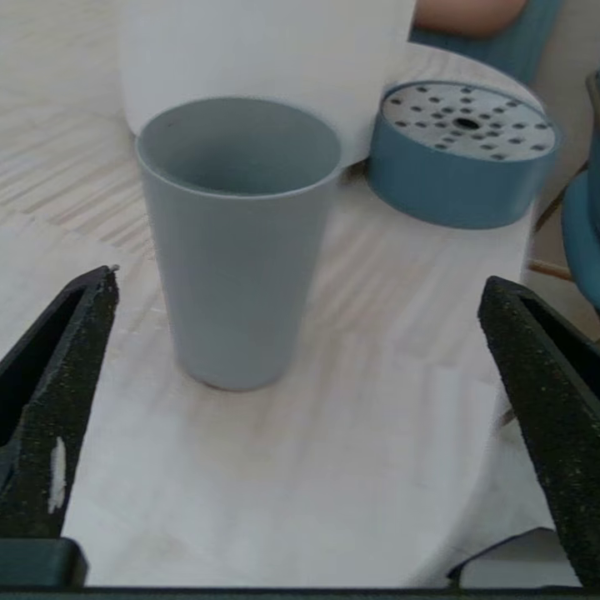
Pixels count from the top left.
(1) Hey, how wide's the cup @ 238,155?
Solution: 6.7 cm
